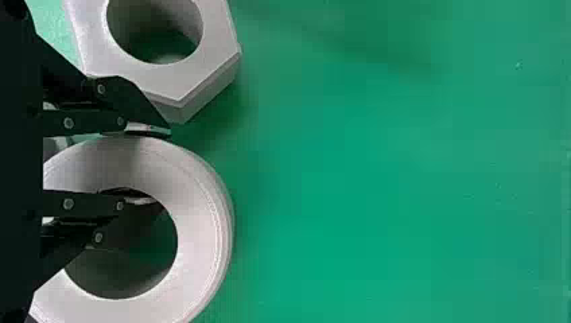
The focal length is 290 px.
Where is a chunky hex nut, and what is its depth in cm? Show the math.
Pixel: (181, 78)
Opposite edges: (80, 61), (237, 61)
Size in the image = 237 - 80 = 157 px
True size ≈ 8.1 cm
Distance from the camera = focal length · true size / size in the image = 290 · 8.1 / 157 = 15.0 cm
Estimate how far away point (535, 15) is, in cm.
34.2
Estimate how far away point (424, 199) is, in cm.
27.0
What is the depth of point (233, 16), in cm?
22.9
